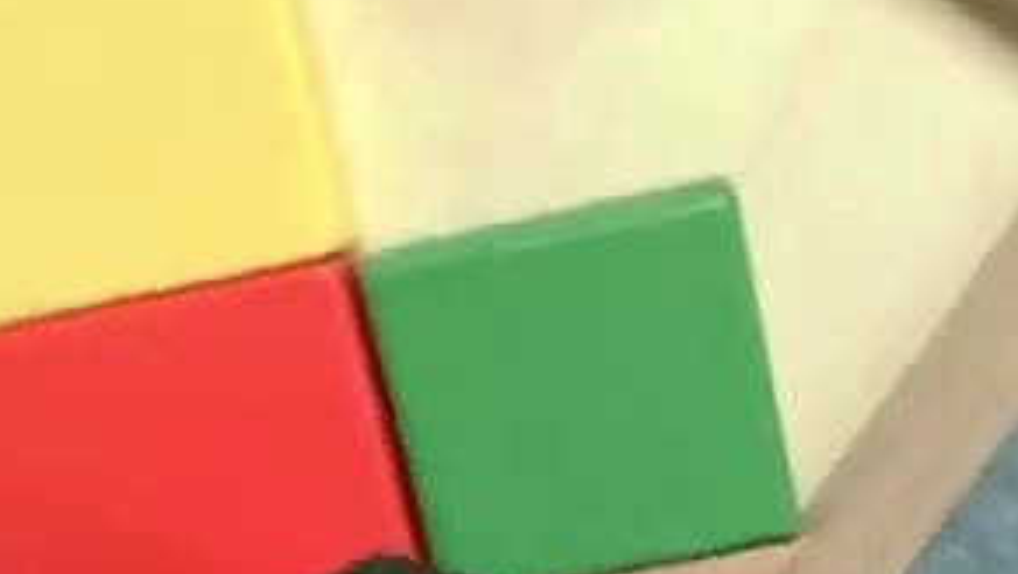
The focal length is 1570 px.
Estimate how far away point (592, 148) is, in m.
0.149
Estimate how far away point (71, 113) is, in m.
0.142
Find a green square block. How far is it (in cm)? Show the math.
Location: (575, 358)
Opposite edges: (399, 430), (763, 356)
Span in the image = sqrt((763 - 399)^2 + (430 - 356)^2) = 371 px
True span: about 3.5 cm
Distance from the camera = focal length * true span / span in the image = 1570 * 3.5 / 371 = 14.8 cm
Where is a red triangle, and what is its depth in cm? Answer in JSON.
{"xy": [148, 467], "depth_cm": 15.2}
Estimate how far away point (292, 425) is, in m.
0.150
